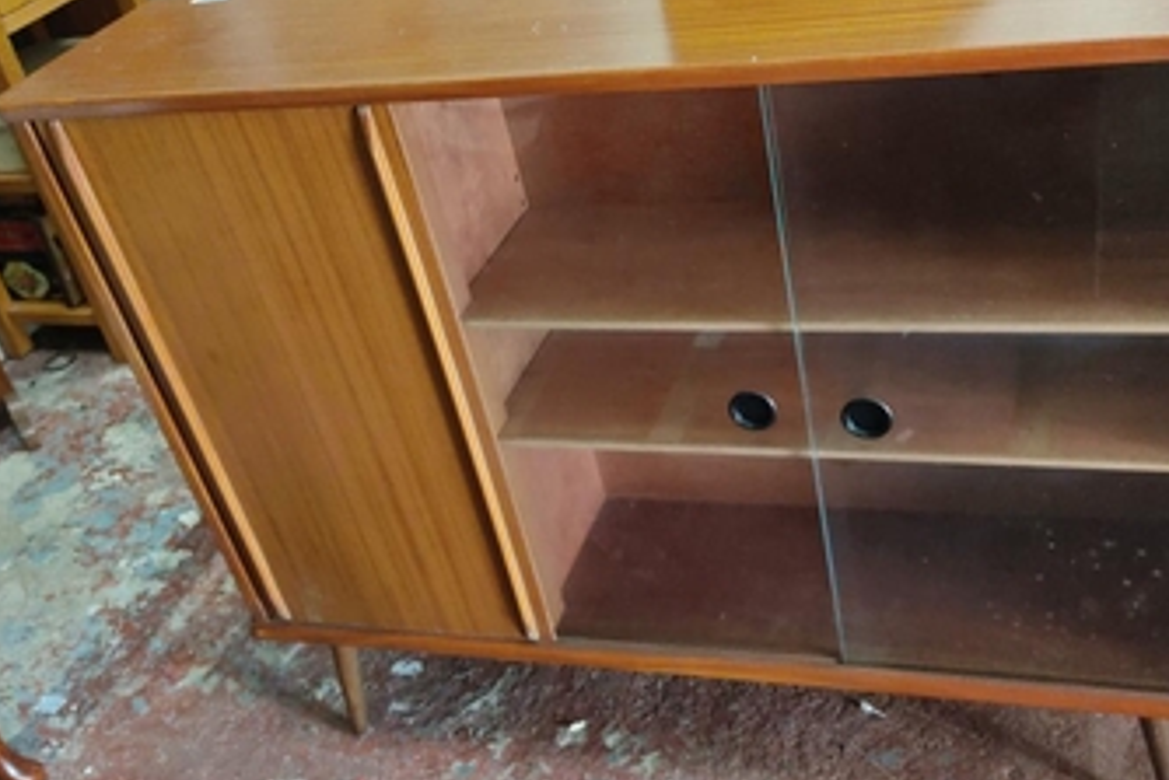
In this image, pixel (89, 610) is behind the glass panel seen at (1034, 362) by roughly sixty-five centimetres.
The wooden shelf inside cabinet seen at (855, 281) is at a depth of one hundred eighty-five centimetres.
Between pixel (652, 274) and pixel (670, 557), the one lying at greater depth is pixel (670, 557).
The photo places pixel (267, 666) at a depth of two hundred forty-seven centimetres.
